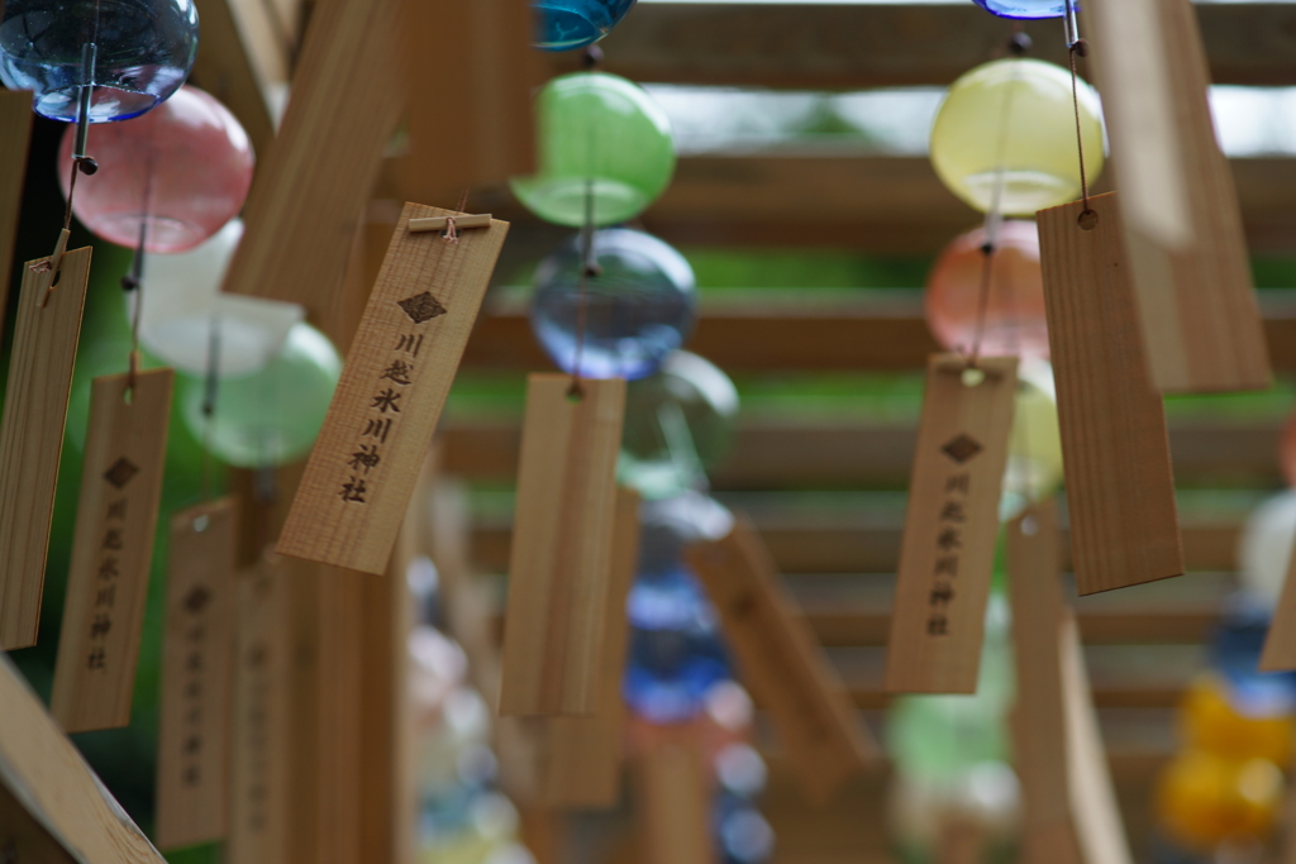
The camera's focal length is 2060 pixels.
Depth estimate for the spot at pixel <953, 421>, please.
Its depth is about 89.6 centimetres.
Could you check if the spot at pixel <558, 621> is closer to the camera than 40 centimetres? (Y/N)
N.
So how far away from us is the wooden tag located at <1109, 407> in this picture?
Looks like 78.4 centimetres.
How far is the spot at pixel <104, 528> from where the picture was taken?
I'd estimate 87.7 centimetres.
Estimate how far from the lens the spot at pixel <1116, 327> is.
The spot at pixel <1116, 327> sits about 78.5 centimetres away.
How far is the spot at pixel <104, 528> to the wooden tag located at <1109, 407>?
approx 42.0 centimetres
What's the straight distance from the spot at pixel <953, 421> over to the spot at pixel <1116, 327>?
Roughly 12.6 centimetres.
